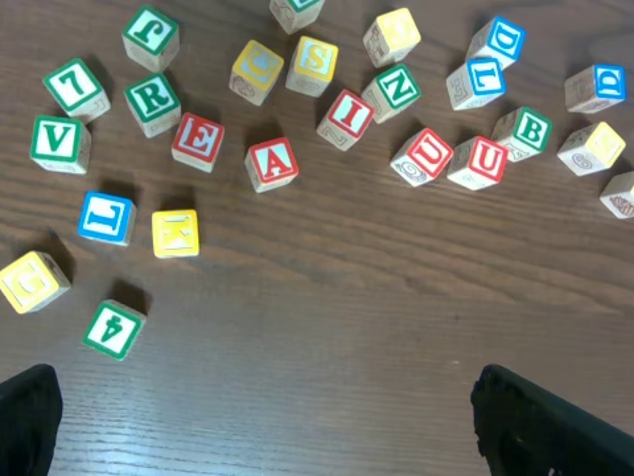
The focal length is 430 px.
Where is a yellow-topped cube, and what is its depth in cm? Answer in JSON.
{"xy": [255, 72], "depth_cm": 31.3}
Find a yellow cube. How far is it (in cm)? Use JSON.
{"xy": [176, 222], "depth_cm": 29.2}
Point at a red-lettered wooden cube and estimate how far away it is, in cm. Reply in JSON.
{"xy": [346, 120], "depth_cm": 32.1}
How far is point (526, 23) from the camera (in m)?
0.393
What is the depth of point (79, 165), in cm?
29.4
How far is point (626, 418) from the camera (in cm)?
36.6
